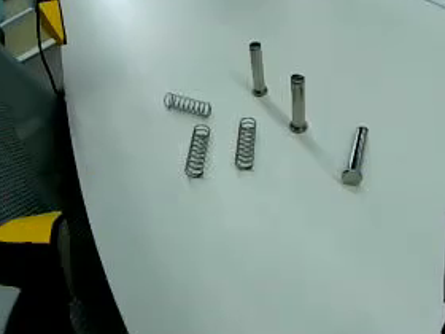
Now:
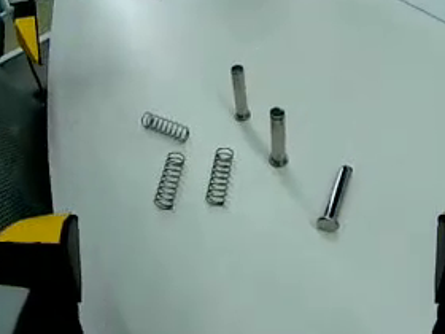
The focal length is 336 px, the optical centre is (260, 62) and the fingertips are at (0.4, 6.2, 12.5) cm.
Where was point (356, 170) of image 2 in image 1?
[371, 131]
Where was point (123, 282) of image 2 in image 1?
[157, 251]
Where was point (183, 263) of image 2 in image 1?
[216, 225]
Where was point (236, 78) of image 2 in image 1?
[253, 55]
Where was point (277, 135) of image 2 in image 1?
[297, 103]
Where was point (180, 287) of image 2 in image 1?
[215, 248]
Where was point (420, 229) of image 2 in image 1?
[432, 192]
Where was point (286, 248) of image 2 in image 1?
[309, 204]
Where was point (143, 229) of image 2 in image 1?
[175, 198]
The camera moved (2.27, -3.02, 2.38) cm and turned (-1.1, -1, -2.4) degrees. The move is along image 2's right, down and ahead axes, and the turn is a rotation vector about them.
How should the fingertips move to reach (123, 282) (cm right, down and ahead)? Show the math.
Match in image 1: (157, 251)
Lens distortion: too large to triangulate
Estimated depth ≈ 19.0 cm
Right of the camera ≈ -9.9 cm
Down from the camera ≈ 15.9 cm
From the fingertips = (right, down, depth) − fingertips = (-9.9, 15.9, 19.0) − (0.4, 6.2, 12.5) = (-10.3, 9.7, 6.5) cm
If I closed now, would that point be between the fingertips? no
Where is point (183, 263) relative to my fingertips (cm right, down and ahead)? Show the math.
Match in image 1: (216, 225)
Lens distortion: too large to triangulate
Estimated depth ≈ 20.7 cm
Right of the camera ≈ -5.6 cm
Down from the camera ≈ 14.5 cm
From the fingertips = (right, down, depth) − fingertips = (-5.6, 14.5, 20.7) − (0.4, 6.2, 12.5) = (-6.0, 8.3, 8.2) cm
If I closed now, would that point be between the fingertips? no
